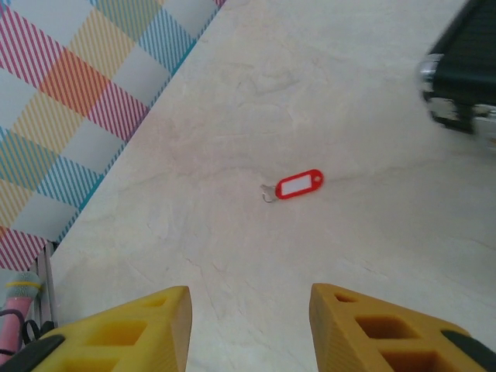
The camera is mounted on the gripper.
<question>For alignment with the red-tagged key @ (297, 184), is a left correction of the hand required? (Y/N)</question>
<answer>N</answer>
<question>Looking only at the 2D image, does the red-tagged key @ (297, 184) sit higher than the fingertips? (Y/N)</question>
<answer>Y</answer>
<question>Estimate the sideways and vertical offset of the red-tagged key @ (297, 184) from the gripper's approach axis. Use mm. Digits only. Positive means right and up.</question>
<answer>(47, -50)</answer>
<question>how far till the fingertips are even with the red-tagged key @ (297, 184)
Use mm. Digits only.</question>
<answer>185</answer>
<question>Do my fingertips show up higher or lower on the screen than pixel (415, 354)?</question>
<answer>higher</answer>
